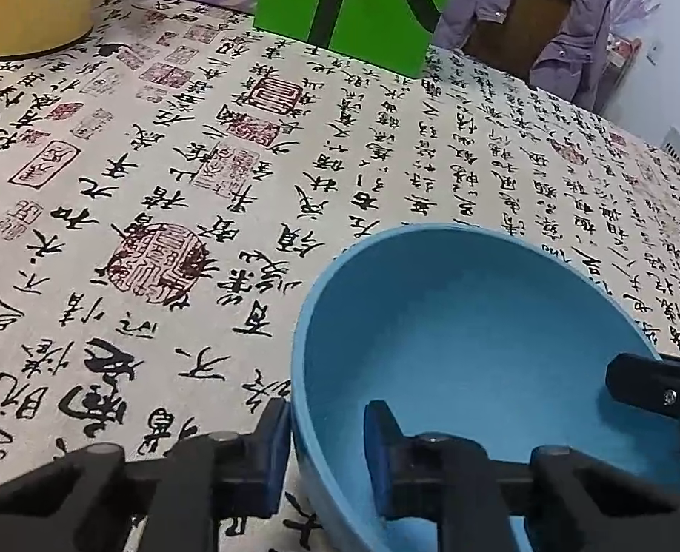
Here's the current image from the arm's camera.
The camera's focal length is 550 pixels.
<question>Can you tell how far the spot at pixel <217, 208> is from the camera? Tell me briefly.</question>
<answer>304 mm.</answer>
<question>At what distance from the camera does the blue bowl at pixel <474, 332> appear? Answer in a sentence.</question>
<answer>It's 220 mm away.</answer>
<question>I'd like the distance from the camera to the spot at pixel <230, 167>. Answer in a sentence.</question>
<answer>I'd say 334 mm.</answer>
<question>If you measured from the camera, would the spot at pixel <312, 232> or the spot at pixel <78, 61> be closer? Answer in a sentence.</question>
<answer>That's the spot at pixel <312, 232>.</answer>
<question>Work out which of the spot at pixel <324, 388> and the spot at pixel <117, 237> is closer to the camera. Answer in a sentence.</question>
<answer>That would be the spot at pixel <324, 388>.</answer>
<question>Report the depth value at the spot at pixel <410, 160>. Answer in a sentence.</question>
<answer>The camera is 403 mm from the spot at pixel <410, 160>.</answer>
